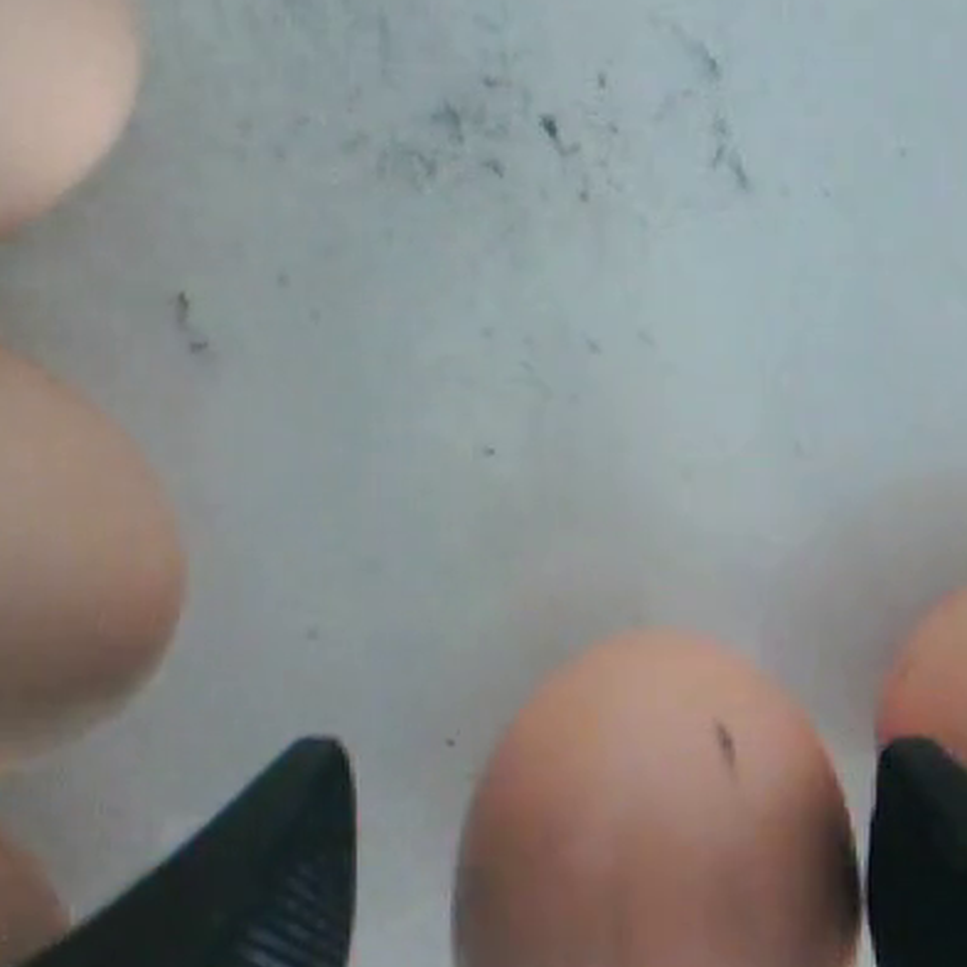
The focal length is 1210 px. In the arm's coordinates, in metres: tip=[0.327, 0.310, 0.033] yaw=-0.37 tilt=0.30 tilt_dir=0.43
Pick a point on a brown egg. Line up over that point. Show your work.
Brown egg: pixel (655, 926)
Going straight down, the gripper lands at: (627, 818)
Gap right in the image ≈ -0.001 m
Gap up in the image ≈ -0.003 m
Image right, in the arm's axes = (cos(yaw), sin(yaw)) = (cos(-0.37), sin(-0.37)) = (0.932, -0.362)
Image up, in the arm's axes = (-sin(yaw), cos(yaw)) = (0.362, 0.932)
Move = gap right × image right + gap up × image up = -0.001 × (0.932, -0.362) + (-0.003) × (0.362, 0.932) = (-0.002, -0.002) m
Goal = tip + move = (0.327, 0.310) + (-0.002, -0.002) = (0.325, 0.308) m
Length of the move = √((-0.002)² + (-0.002)²) = 0.003 m
Lined up before the move (within 0.02 m)? 0.003 < 0.02, so yes
